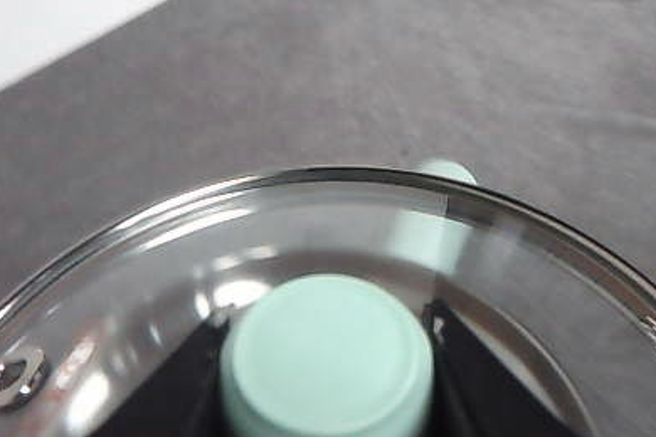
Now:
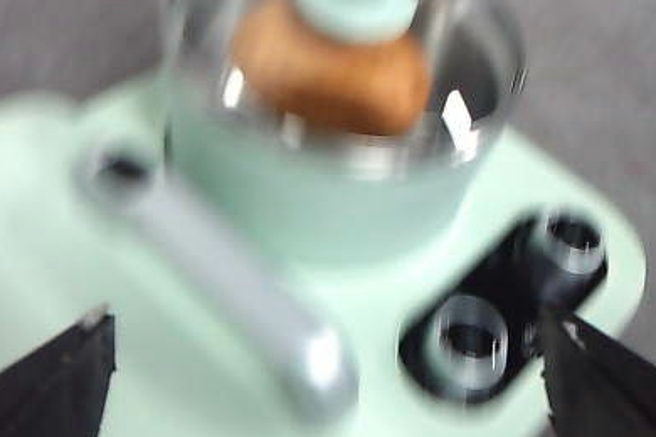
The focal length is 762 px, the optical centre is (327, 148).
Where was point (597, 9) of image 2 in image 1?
[619, 200]
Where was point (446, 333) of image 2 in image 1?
out of view
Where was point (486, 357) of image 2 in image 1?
out of view
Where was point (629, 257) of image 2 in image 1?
out of view
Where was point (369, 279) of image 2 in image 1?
out of view
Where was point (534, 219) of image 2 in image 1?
out of view
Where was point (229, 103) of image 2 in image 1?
out of view
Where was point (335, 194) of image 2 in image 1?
out of view
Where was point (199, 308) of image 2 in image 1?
out of view
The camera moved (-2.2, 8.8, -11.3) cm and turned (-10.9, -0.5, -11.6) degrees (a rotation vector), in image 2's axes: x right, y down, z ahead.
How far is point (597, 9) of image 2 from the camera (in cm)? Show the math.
In image 1: (619, 200)
Lens distortion: small
Without the rotation = (619, 200) rotated by (10.9, 0.5, 11.6) degrees = (624, 114)
Disparity in y = 114 − 9 = 105 px
Pixels from centre = 114 − 148 = -34 px
Depth = (focal length × move down − pixels from centre × move ahead) / disparity = (762 × 8.8 − (-34) × (-11.3)) / 105 = (6705.6 − 384.2) / 105 = 6321.4 / 105 = 60.2 cm
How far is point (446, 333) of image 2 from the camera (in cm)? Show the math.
In image 1: out of view, so can't triangulate
Depth ≈ 32.3 cm
